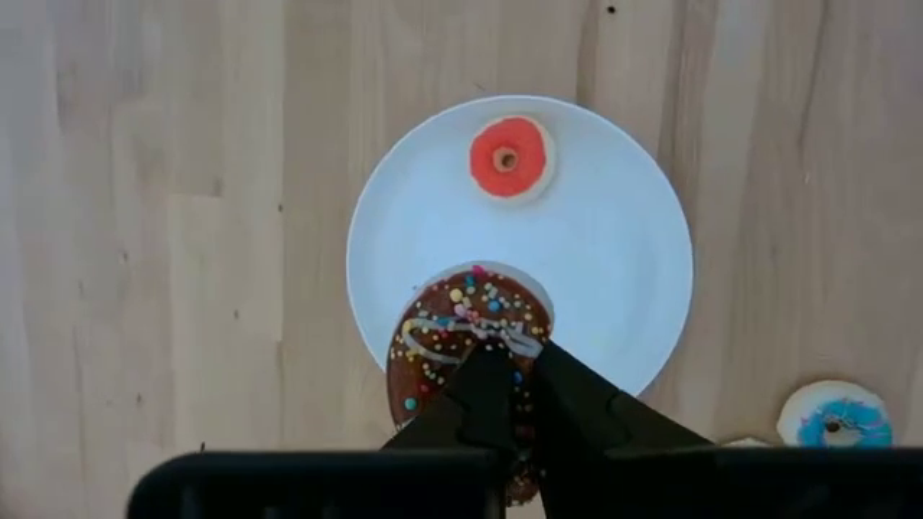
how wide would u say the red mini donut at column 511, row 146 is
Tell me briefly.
4.5 centimeters, roughly.
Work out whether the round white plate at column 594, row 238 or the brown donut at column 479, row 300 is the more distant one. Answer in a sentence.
It would be the round white plate.
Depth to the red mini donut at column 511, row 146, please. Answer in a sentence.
The red mini donut at column 511, row 146 sits about 25.6 centimeters away.
